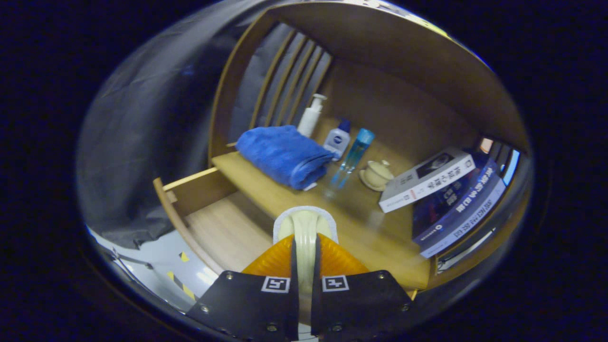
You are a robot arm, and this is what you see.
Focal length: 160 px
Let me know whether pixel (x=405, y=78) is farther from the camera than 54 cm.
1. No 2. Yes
1. No
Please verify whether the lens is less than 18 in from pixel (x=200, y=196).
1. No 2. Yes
2. Yes
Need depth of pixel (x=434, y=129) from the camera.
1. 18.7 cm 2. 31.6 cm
2. 31.6 cm
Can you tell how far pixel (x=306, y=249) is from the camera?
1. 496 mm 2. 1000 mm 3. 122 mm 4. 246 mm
3. 122 mm
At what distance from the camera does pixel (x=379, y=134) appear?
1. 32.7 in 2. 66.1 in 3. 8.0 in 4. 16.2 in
4. 16.2 in
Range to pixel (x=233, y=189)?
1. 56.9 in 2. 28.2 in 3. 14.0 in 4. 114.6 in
3. 14.0 in
